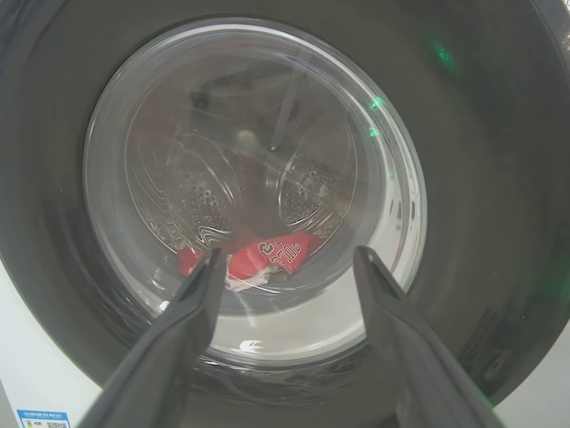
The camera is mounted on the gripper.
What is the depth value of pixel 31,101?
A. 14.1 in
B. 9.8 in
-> B
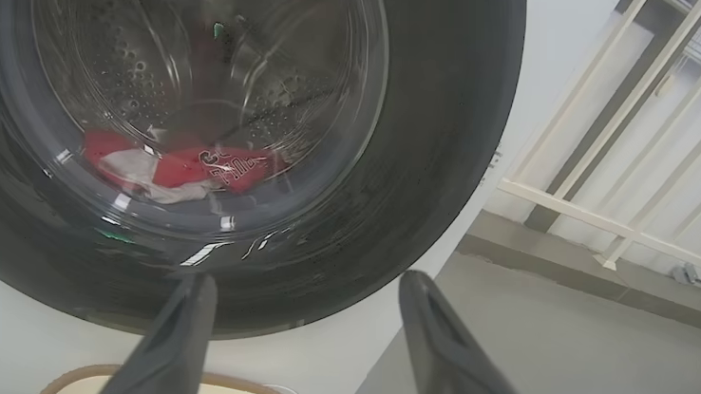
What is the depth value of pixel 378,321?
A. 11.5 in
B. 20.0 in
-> B
